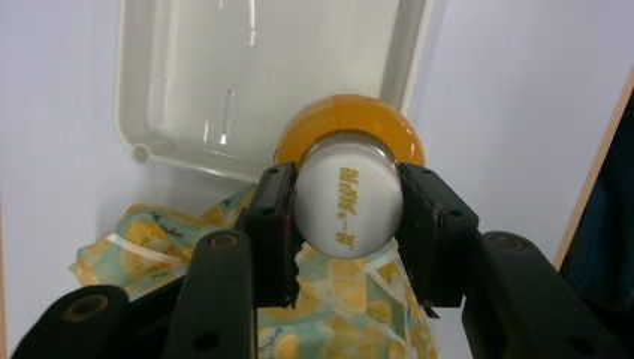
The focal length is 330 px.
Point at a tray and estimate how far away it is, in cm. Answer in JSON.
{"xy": [186, 90], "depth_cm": 26.2}
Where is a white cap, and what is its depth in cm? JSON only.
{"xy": [344, 201], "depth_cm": 9.2}
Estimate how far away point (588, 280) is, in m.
0.343
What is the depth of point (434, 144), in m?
0.259
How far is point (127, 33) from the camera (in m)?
0.226
